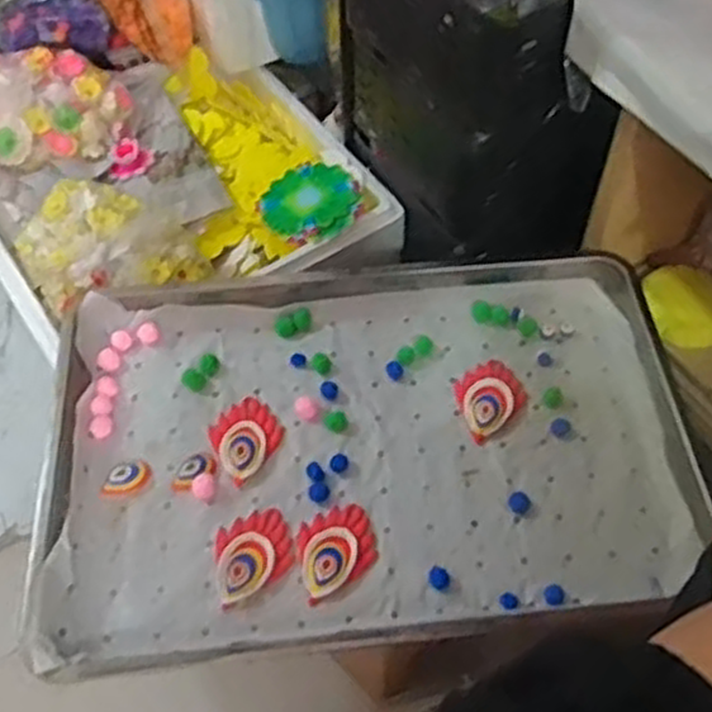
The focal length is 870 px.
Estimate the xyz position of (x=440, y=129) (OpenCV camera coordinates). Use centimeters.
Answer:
(9.9, -26.5, 101.1)

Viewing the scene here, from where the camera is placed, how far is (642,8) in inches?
30.79

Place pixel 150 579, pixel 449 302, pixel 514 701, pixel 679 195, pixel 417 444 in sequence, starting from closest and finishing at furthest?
pixel 514 701
pixel 150 579
pixel 417 444
pixel 449 302
pixel 679 195

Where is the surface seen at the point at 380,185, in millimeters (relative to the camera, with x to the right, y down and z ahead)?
(34, -229, 1168)

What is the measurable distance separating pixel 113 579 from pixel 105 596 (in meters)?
0.015

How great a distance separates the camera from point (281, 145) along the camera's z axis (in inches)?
47.96

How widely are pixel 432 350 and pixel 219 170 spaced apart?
1.512 feet

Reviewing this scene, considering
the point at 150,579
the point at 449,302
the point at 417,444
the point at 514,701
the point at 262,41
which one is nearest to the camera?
the point at 514,701

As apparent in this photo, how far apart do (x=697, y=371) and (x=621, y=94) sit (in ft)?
1.182

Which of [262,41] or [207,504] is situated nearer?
[207,504]

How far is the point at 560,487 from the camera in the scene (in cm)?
83.4

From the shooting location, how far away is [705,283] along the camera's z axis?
3.433ft

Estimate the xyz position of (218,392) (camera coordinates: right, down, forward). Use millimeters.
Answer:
(-139, 36, 901)

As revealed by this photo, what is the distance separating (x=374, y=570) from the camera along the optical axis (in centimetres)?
78.7

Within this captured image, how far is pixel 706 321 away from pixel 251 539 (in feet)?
1.951

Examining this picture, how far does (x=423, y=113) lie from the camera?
3.311ft

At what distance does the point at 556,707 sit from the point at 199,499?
52.0 centimetres

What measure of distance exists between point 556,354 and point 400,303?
0.178 metres

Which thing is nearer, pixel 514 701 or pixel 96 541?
pixel 514 701

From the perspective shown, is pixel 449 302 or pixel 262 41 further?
pixel 262 41

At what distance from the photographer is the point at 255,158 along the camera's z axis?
47.71 inches

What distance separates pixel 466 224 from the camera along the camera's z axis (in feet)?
3.472

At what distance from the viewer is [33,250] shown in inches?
40.65
